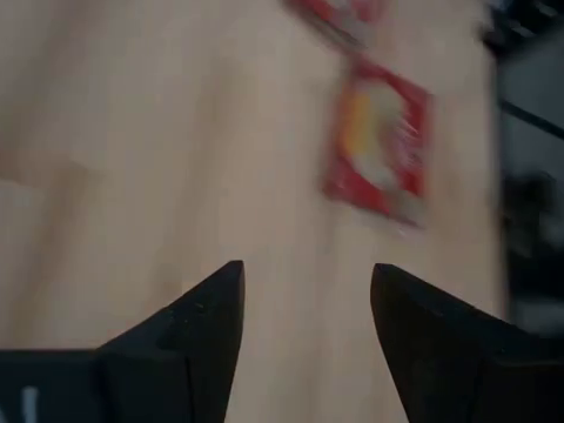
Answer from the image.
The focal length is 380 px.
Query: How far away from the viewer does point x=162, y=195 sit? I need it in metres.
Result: Around 0.290 metres.
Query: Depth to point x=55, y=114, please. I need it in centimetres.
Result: 27.7 centimetres or so.
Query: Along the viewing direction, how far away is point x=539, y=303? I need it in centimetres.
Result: Somewhere near 39.3 centimetres.
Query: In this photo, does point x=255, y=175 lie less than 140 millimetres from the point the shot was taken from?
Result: No.
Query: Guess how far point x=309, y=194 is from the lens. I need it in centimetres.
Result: It's roughly 33.9 centimetres from the lens.
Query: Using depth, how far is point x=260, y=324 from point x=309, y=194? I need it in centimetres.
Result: They're about 12.1 centimetres apart.
